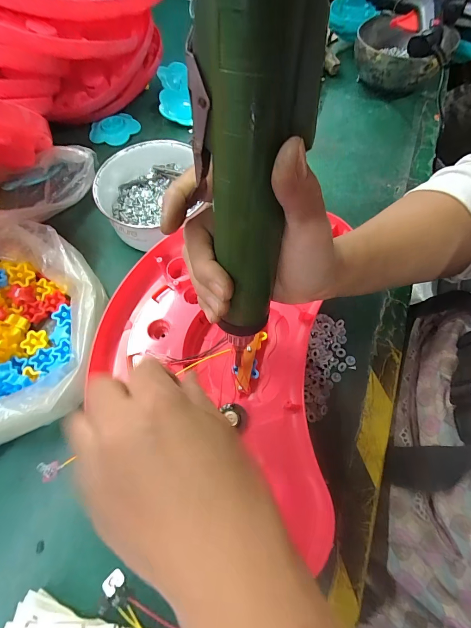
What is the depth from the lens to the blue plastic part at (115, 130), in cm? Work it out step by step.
Edges: (91, 141), (138, 121)
Real span across the line of sight ≈ 8.2 cm
Span in the image = sqrt((138 - 91)^2 + (141 - 121)^2) = 51 px
Focal length ≈ 300 px
Distance = focal length * real span / span in the image = 300 * 8.2 / 51 = 48.2 cm
